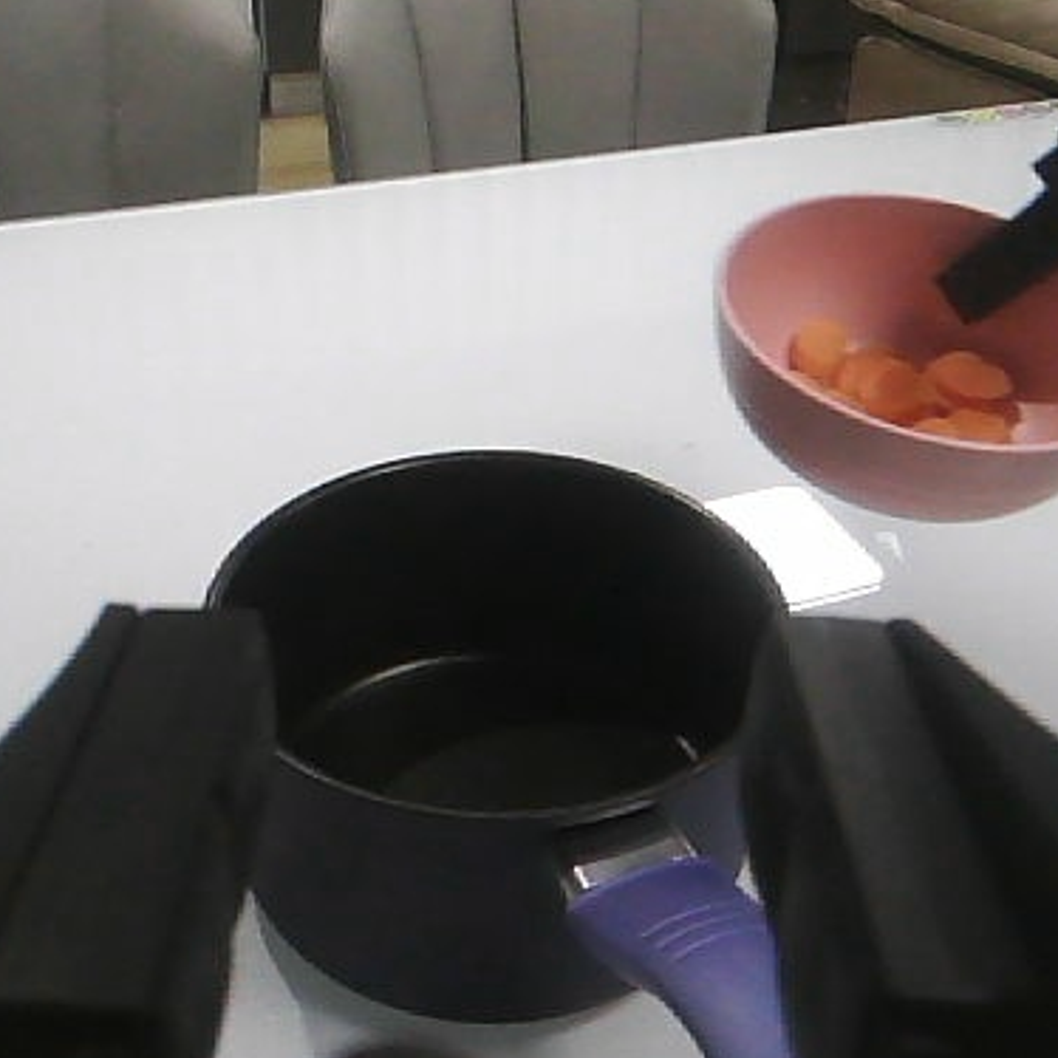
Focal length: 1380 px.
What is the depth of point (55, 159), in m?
1.310
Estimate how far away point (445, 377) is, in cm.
71.3
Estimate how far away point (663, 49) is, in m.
1.429
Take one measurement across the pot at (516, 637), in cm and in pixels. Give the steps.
Physical size ≈ 17.4 cm
Edge pixels: (491, 454), (510, 1019)
Apparent size = sqrt((510 - 491)^2 + (1019 - 454)^2) = 565 px
